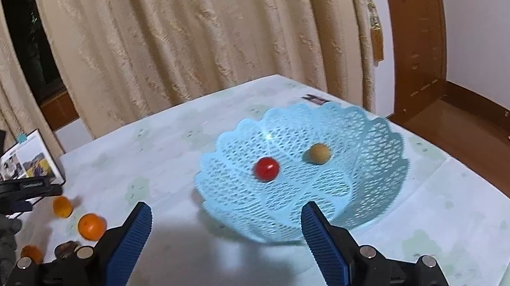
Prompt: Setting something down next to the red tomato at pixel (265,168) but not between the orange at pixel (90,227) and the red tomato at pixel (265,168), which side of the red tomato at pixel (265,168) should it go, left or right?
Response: Right.

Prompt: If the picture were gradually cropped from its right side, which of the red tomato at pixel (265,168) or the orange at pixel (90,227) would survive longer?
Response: The orange.

